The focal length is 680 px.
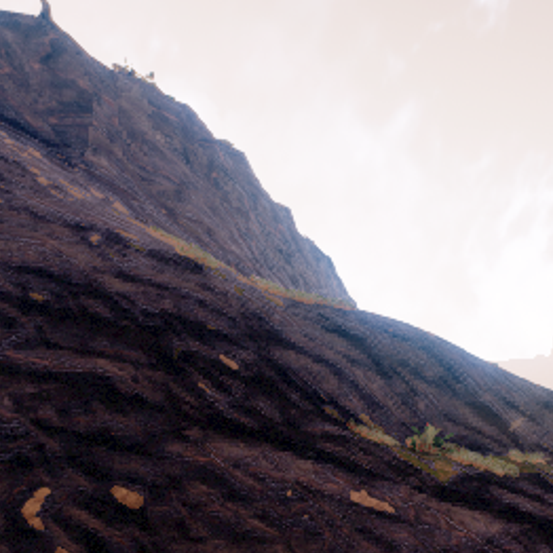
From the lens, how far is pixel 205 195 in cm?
3291

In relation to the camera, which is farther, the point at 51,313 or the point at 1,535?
the point at 51,313

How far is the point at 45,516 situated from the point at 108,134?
25725mm

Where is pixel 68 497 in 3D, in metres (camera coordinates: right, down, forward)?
(-1.99, 2.15, 6.41)

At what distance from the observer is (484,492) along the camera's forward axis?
823cm

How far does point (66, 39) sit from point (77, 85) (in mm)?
3211

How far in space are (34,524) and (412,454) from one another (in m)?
5.03

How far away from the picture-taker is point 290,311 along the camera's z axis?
13525 millimetres

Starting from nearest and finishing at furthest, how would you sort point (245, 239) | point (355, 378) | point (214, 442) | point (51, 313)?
point (214, 442) < point (51, 313) < point (355, 378) < point (245, 239)

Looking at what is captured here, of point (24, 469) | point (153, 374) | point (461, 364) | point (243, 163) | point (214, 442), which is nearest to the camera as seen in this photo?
point (24, 469)

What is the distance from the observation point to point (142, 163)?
3058 cm

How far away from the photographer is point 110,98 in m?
32.5

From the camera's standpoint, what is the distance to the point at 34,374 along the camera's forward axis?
857cm

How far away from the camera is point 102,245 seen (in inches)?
535

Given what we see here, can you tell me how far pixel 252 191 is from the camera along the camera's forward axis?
38060mm

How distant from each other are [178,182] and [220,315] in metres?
20.4

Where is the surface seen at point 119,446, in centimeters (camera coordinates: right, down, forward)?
(-172, 191, 741)

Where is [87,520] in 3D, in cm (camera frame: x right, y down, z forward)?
(-174, 228, 611)

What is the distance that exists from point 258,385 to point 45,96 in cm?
2371

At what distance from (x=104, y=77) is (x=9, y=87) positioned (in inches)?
205

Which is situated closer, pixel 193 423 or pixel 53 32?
pixel 193 423

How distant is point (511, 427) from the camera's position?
41.4 feet

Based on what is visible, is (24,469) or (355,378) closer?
(24,469)
